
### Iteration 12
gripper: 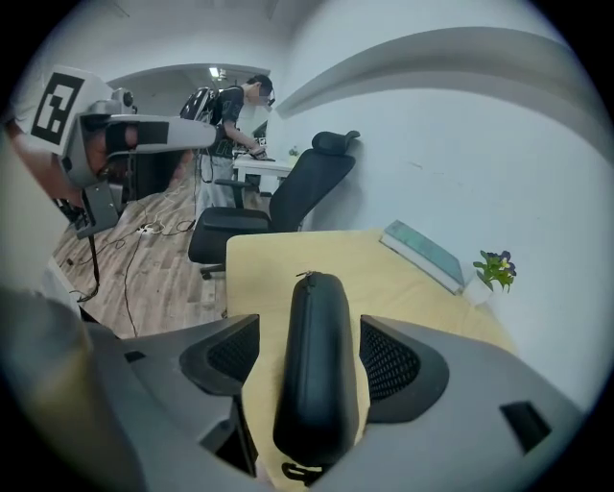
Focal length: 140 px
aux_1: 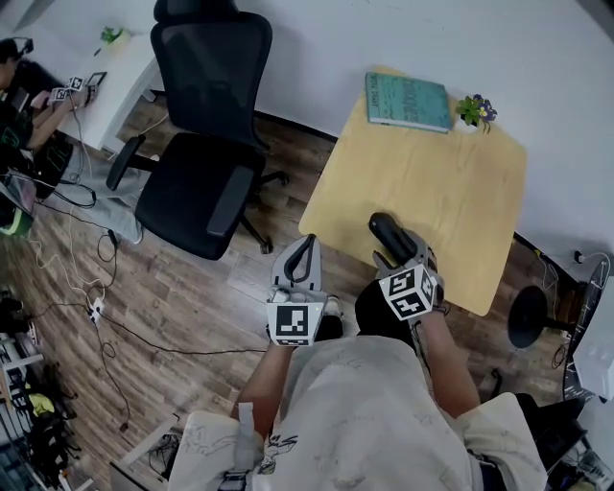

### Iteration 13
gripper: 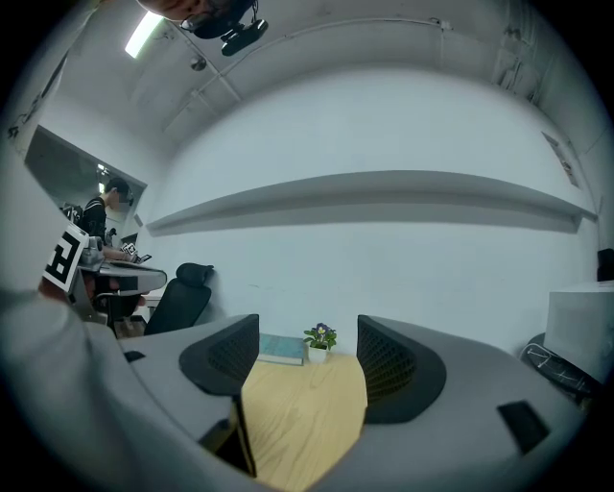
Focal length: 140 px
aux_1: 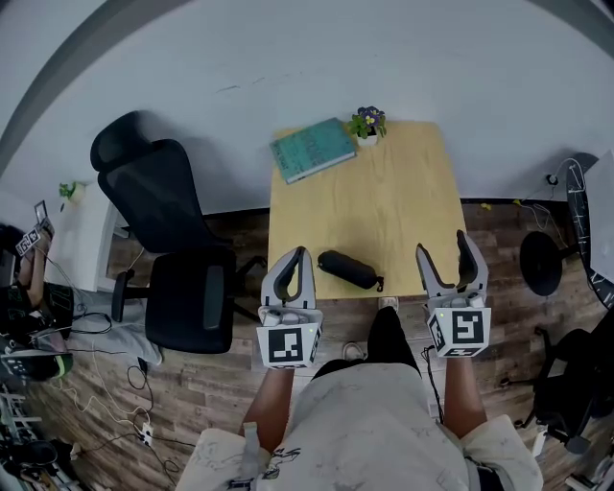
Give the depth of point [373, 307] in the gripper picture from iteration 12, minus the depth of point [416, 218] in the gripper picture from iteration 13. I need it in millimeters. -361 millimeters
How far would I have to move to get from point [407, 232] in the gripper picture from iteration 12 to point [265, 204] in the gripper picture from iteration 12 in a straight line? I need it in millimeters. 2353 millimeters
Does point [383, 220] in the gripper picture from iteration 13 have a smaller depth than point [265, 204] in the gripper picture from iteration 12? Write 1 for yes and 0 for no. 1
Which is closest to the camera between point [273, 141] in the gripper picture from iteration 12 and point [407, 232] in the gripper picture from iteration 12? point [407, 232] in the gripper picture from iteration 12
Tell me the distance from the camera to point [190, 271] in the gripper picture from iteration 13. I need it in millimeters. 839 millimeters
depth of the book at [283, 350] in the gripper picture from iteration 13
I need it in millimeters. 478 millimeters
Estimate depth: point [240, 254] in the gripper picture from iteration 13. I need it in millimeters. 850 millimeters
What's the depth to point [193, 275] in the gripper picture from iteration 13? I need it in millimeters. 812 millimeters
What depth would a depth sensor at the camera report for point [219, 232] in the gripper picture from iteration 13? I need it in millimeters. 975 millimeters
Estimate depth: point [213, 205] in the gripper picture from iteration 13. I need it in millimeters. 938 millimeters
